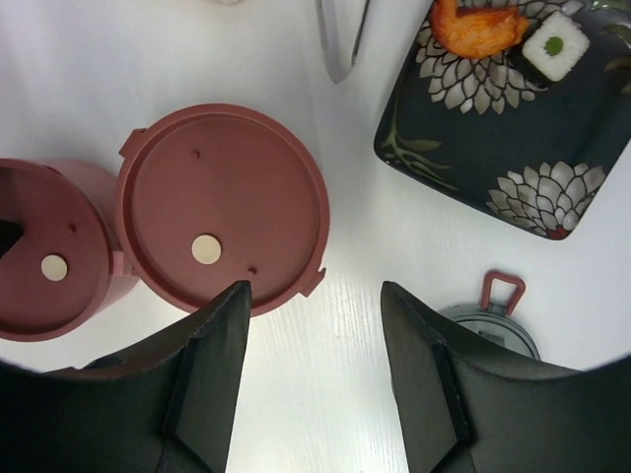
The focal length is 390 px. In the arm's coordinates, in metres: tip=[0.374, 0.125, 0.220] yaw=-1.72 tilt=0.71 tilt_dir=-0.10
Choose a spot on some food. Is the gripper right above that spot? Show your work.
Food: at (476, 33)
Spot straight below the gripper: (324, 242)
Error right in the picture: about 0.115 m
Error up in the picture: about 0.152 m
Picture right, in the arm's axes = (cos(yaw), sin(yaw)) = (cos(-1.72), sin(-1.72)) = (-0.149, -0.989)
Picture up, in the arm's axes = (-sin(yaw), cos(yaw)) = (0.989, -0.149)
Move = error right * picture right + error up * picture up = 0.115 * (-0.149, -0.989) + 0.152 * (0.989, -0.149) = (0.133, -0.136) m
New position = tip + move = (0.374, 0.125) + (0.133, -0.136) = (0.507, -0.011) m
Length of the move = sqrt(0.133^2 + (-0.136)^2) = 0.190 m
Lined up (within 0.02 m)? 0.190 >= 0.02, so no
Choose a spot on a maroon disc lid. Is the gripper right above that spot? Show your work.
Maroon disc lid: at (222, 206)
Spot straight below the gripper: (324, 242)
Error right in the picture: about -0.070 m
Error up in the picture: about 0.024 m
Picture right, in the arm's axes = (cos(yaw), sin(yaw)) = (cos(-1.72), sin(-1.72)) = (-0.149, -0.989)
Picture up, in the arm's axes = (-sin(yaw), cos(yaw)) = (0.989, -0.149)
Move = error right * picture right + error up * picture up = -0.070 * (-0.149, -0.989) + 0.024 * (0.989, -0.149) = (0.034, 0.066) m
New position = tip + move = (0.374, 0.125) + (0.034, 0.066) = (0.408, 0.191) m
Length of the move = sqrt(0.034^2 + 0.066^2) = 0.074 m
Lined up (within 0.02 m)? 0.074 >= 0.02, so no
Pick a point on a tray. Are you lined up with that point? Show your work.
Tray: at (525, 153)
Spot straight below the gripper: (324, 242)
Error right in the picture: about 0.170 m
Error up in the picture: about 0.064 m
Picture right, in the arm's axes = (cos(yaw), sin(yaw)) = (cos(-1.72), sin(-1.72)) = (-0.149, -0.989)
Picture up, in the arm's axes = (-sin(yaw), cos(yaw)) = (0.989, -0.149)
Move = error right * picture right + error up * picture up = 0.170 * (-0.149, -0.989) + 0.064 * (0.989, -0.149) = (0.038, -0.178) m
New position = tip + move = (0.374, 0.125) + (0.038, -0.178) = (0.412, -0.053) m
Length of the move = sqrt(0.038^2 + (-0.178)^2) = 0.182 m
Lined up (within 0.02 m)? 0.182 >= 0.02, so no
